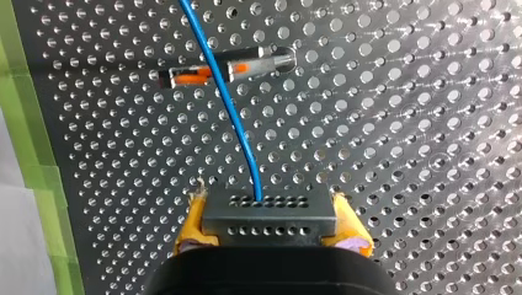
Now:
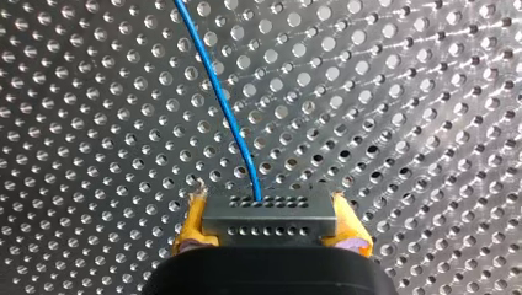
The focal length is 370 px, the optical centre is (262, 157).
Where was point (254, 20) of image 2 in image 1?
[337, 171]
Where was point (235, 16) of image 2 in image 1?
[322, 166]
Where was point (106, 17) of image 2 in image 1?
[216, 149]
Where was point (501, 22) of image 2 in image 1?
out of view
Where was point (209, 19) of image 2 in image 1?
[300, 164]
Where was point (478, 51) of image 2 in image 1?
out of view
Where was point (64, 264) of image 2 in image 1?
out of view
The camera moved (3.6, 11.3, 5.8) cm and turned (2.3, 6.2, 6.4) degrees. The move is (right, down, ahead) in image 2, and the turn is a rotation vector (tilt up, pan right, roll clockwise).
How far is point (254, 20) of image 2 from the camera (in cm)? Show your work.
Match in image 1: (337, 171)
Lens distortion: small
With the camera's turn undone = (337, 171) rotated by (-2.3, -6.2, -6.4) degrees = (298, 179)
Shift in y = 179 - 20 = 159 px
Pixels from centre = 179 - 157 = 22 px
Depth = (focal length * move down - pixels from centre * move ahead) / shift = (370 * 11.3 - 22 * 5.8) / 159 = (4181 - 127.6) / 159 = 4053.4 / 159 = 25.5 cm
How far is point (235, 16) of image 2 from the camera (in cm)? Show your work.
Match in image 1: (322, 166)
Lens distortion: small
With the camera's turn undone = (322, 166) rotated by (-2.3, -6.2, -6.4) degrees = (283, 176)
Shift in y = 176 - 16 = 160 px
Pixels from centre = 176 - 157 = 19 px
Depth = (focal length * move down - pixels from centre * move ahead) / shift = (370 * 11.3 - 19 * 5.8) / 160 = (4181 - 110.2) / 160 = 4070.8 / 160 = 25.4 cm
